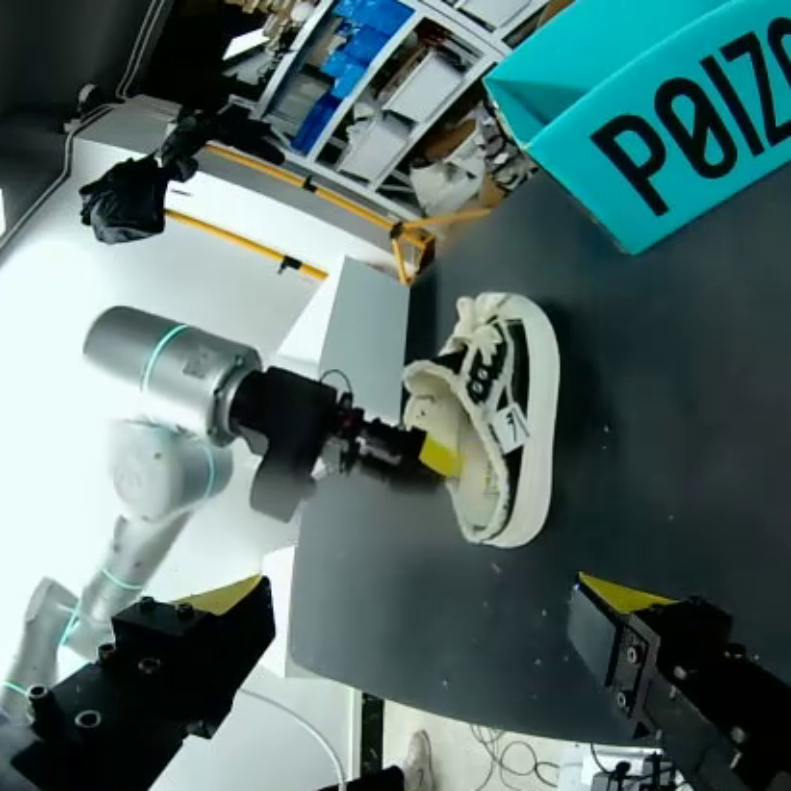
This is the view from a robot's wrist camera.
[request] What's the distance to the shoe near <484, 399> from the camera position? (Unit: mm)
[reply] ~334mm
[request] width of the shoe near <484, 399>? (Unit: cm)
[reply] ~13.9cm
